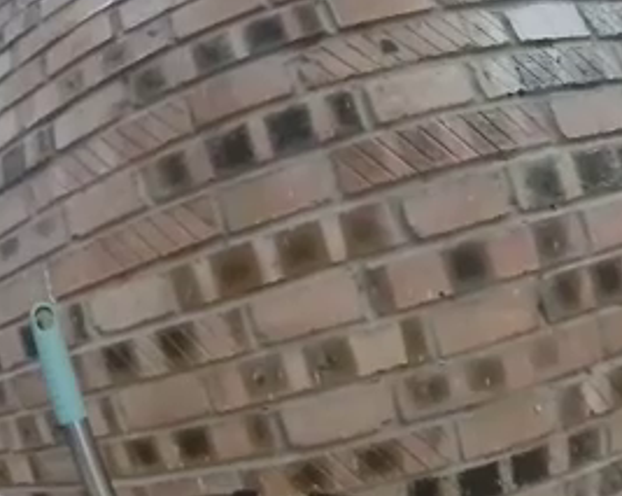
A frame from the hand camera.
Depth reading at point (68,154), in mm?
391 mm

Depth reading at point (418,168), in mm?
355 mm

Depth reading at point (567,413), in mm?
316 mm

